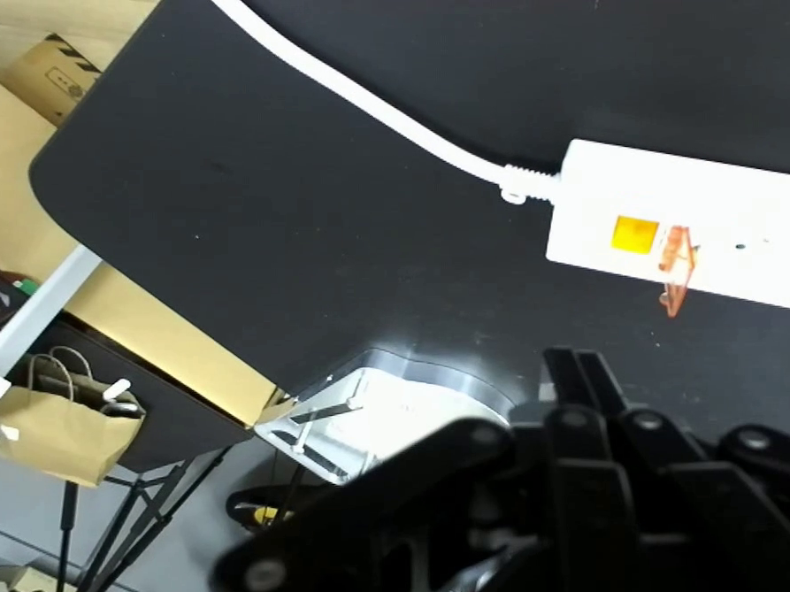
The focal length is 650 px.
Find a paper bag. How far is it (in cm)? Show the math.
Location: (71, 441)
Edges: (15, 387), (114, 463)
Size in pixels = √((114 - 15)² + (463 - 387)²) = 125 px
True size ≈ 24.2 cm
Distance from the camera = focal length · true size / size in pixels = 650 · 24.2 / 125 = 125.8 cm
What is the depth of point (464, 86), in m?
0.313
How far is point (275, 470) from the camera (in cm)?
216.3
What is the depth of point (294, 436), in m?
0.636
